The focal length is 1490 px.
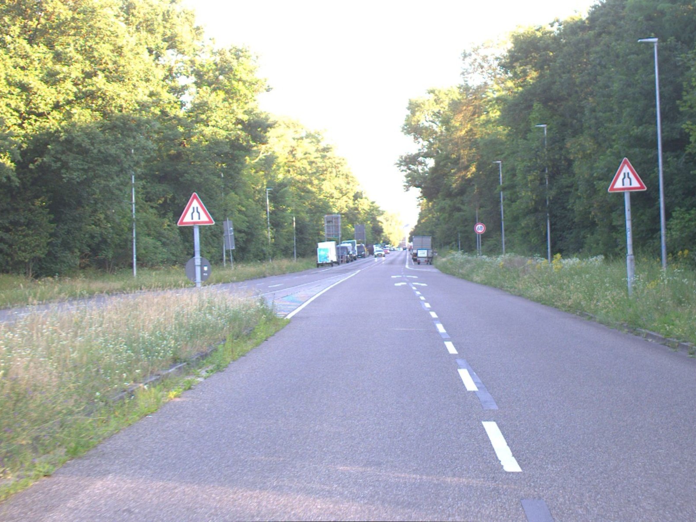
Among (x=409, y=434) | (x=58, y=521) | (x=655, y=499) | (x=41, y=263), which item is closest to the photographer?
(x=58, y=521)

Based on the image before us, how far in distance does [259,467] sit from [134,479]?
966 mm

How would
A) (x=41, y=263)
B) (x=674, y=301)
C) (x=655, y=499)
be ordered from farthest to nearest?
(x=41, y=263) > (x=674, y=301) > (x=655, y=499)

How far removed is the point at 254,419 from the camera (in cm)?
1363

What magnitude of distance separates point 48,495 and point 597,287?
2958cm

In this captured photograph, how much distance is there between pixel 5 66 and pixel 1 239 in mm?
11114

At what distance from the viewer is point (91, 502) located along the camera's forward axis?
29.6 feet

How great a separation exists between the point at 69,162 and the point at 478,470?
64.0m

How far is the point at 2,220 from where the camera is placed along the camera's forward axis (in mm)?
75455

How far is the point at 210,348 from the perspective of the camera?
20.8m

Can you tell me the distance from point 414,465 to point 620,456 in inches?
66.9

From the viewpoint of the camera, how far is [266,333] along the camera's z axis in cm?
2681

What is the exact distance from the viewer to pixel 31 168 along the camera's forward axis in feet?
254

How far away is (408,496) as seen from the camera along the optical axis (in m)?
9.44

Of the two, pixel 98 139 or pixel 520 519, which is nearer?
pixel 520 519

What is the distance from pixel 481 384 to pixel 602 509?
27.6 ft

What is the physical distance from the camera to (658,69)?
55.8 metres

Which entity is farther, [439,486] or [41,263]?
[41,263]

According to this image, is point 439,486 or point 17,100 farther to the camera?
point 17,100

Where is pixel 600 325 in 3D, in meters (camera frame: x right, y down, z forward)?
(5.25, 1.33, 30.97)

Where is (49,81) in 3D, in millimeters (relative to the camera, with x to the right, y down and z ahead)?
(-14209, -8457, 70801)

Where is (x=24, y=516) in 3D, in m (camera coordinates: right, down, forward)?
(-1.86, 1.46, 8.58)

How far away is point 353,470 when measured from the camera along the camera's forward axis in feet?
34.2
